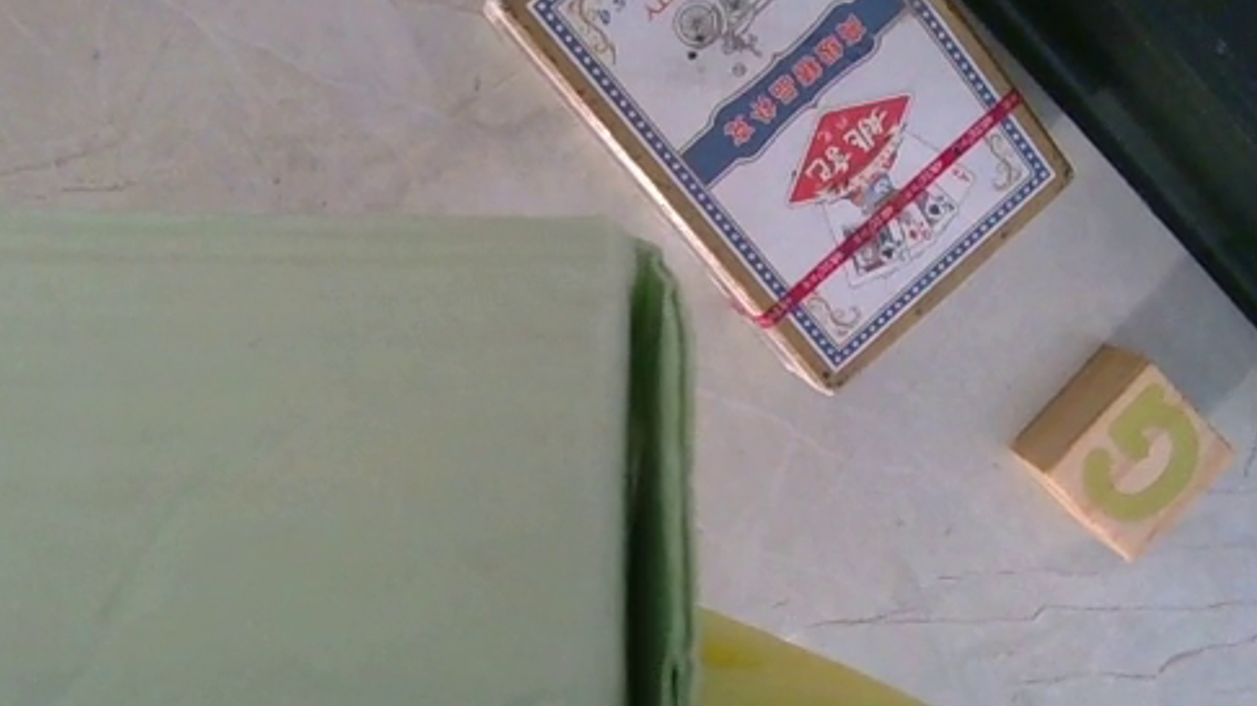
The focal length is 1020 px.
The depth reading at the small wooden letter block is 19.4 cm.
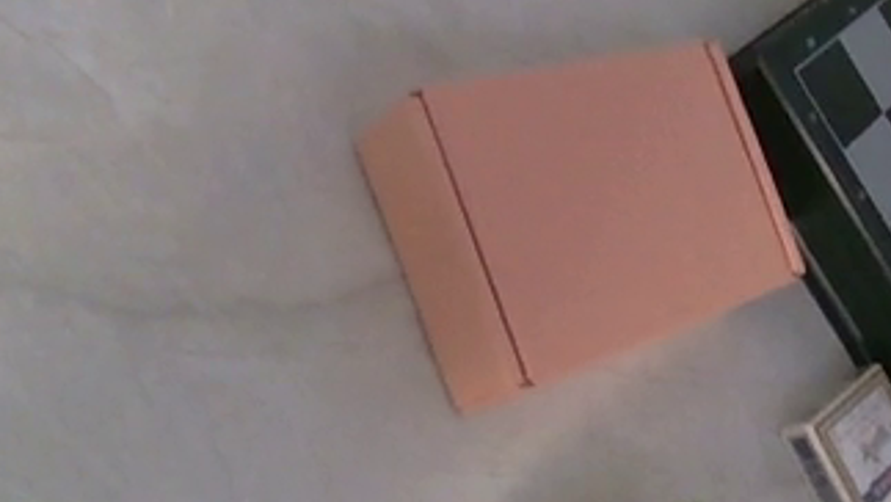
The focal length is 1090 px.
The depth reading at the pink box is 37.3 cm.
